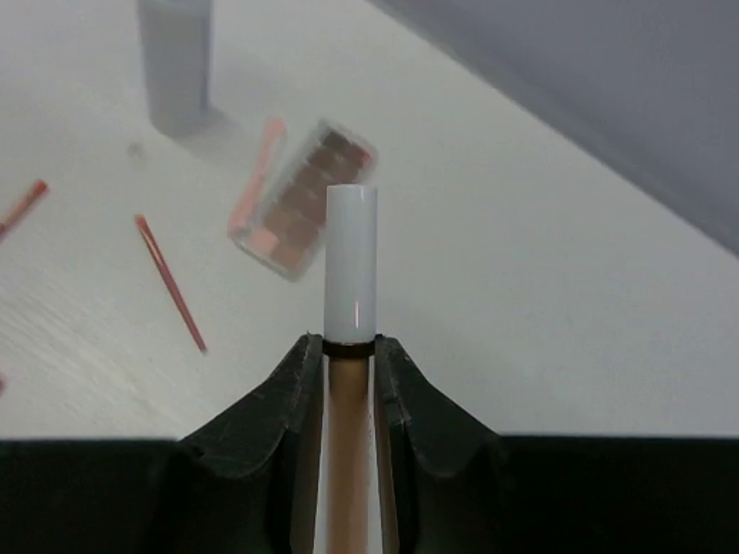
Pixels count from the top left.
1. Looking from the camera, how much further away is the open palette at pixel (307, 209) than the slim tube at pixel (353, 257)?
25.5 cm
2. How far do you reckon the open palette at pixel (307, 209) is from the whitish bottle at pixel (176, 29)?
15.0 cm
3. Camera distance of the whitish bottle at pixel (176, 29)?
31.4 cm
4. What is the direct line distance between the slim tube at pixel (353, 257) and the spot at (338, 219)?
1.3 cm
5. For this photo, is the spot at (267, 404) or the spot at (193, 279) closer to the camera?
The spot at (267, 404)
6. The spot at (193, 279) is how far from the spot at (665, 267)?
39.9 cm
